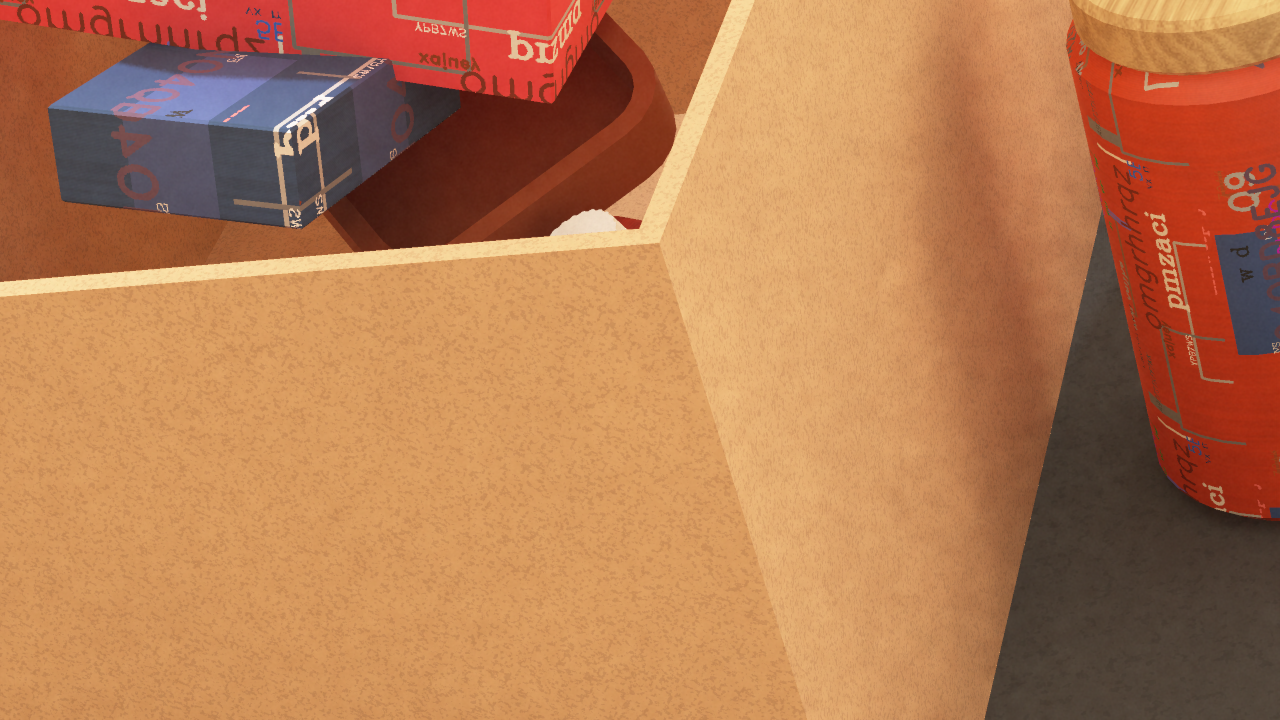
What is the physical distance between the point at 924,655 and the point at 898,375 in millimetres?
65

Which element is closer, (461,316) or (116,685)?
(461,316)

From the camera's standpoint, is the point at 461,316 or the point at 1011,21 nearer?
the point at 461,316

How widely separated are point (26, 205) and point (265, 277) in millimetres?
356

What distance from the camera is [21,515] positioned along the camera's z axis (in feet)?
2.423

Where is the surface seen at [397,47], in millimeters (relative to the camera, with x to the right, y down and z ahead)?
(-64, -83, 926)

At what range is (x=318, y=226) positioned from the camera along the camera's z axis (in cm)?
112.6

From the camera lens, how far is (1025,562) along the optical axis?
2.955 feet

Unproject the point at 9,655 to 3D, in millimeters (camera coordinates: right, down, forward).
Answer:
(-138, 65, 766)

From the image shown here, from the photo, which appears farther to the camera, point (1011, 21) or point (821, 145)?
point (1011, 21)

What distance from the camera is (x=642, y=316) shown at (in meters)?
0.665

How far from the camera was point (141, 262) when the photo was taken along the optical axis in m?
1.085

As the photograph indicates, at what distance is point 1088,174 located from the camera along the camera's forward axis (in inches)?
39.70

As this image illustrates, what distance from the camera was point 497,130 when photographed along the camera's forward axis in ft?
3.244

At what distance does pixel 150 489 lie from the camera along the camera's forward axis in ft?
2.378

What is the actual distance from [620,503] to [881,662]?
0.344ft

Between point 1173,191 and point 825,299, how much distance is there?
118 mm

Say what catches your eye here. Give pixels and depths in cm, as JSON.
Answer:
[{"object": "box", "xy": [236, 132], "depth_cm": 89.3}]
